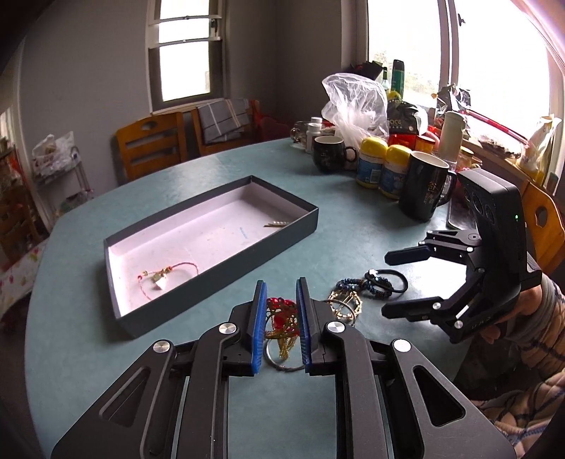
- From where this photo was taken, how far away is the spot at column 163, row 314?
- 19.6 cm
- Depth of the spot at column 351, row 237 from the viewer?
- 32.1 cm
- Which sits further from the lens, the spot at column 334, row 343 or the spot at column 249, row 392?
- the spot at column 249, row 392
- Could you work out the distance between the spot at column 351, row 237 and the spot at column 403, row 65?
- 95.3 cm
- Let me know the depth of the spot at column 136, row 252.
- 28.9 cm
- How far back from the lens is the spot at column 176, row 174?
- 54.0 cm
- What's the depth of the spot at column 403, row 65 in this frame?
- 65.5 cm
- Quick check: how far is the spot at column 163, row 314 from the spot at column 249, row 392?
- 12.0 cm
